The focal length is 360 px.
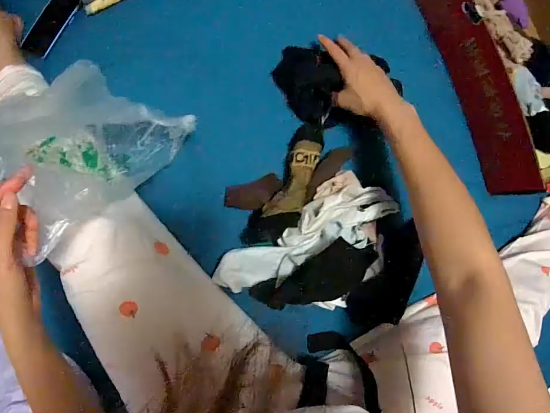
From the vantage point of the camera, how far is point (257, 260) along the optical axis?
50.2cm

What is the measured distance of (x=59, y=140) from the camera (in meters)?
0.44

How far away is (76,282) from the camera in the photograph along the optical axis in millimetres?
385

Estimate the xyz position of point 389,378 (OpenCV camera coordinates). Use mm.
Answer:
(162, 231, 443)

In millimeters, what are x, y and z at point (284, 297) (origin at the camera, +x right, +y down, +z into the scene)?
(13, 123, 487)

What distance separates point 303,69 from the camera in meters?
0.51

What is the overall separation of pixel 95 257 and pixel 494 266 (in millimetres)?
425

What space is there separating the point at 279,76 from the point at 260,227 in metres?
0.23

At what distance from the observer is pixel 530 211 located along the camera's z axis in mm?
534

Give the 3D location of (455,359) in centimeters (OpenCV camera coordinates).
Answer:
(15.5, 12.2, 25.9)

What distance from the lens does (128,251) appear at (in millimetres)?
416

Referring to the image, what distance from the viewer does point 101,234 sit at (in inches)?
15.46

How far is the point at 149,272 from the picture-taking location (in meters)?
0.42

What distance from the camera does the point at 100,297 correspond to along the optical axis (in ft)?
1.26
